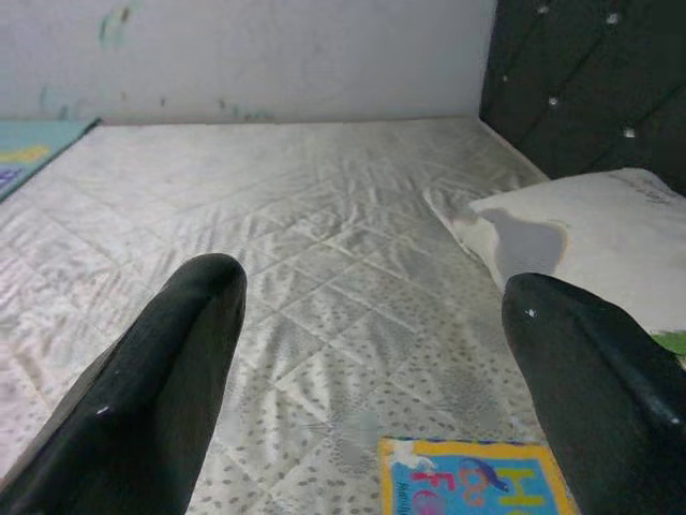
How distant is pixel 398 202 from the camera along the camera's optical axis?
97.3 centimetres

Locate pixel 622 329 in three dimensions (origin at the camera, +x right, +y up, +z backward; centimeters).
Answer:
(4.6, -1.2, -7.3)

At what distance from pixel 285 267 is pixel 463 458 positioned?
16.62 inches

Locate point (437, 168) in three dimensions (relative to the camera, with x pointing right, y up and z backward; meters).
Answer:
(0.232, 0.225, -1.124)

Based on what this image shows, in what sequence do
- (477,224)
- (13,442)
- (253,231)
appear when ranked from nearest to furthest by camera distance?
1. (13,442)
2. (477,224)
3. (253,231)

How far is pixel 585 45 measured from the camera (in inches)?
36.11

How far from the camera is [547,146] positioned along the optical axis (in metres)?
1.07

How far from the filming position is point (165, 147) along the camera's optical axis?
4.004ft

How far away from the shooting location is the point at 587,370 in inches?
2.83

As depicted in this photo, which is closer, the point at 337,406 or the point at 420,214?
the point at 337,406

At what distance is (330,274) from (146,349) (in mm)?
683

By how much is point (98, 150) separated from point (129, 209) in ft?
1.34

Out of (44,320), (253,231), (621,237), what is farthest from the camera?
(253,231)

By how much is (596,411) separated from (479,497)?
44.1 centimetres

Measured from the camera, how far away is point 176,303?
7.6cm

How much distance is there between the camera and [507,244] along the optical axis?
67.4cm

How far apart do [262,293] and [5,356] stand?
1.164 feet

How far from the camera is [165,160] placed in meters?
1.15

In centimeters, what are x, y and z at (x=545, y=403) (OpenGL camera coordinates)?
(3.9, -2.9, -8.6)

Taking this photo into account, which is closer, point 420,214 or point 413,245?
point 413,245

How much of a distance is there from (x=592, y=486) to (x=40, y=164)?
136.2 centimetres

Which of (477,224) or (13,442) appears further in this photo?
(477,224)

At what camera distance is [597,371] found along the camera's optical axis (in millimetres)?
70
